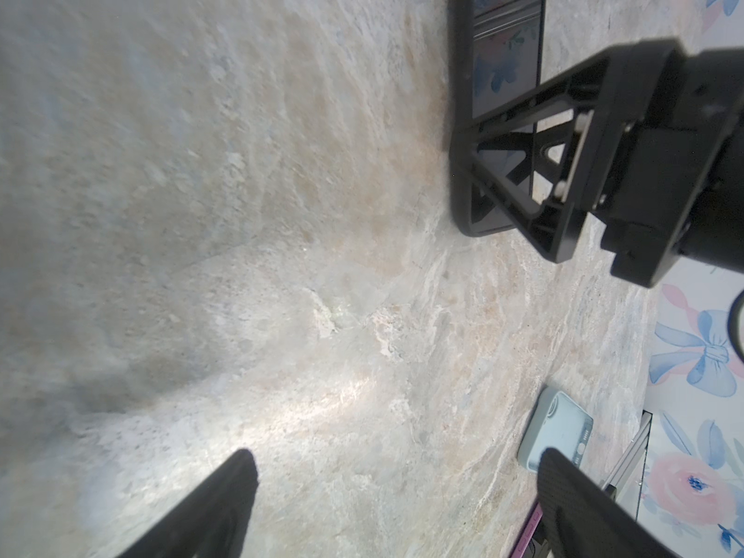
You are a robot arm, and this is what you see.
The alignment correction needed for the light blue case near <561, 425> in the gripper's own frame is 0.179 m right and 0.185 m down.
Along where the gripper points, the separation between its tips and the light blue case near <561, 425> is 0.171 m.
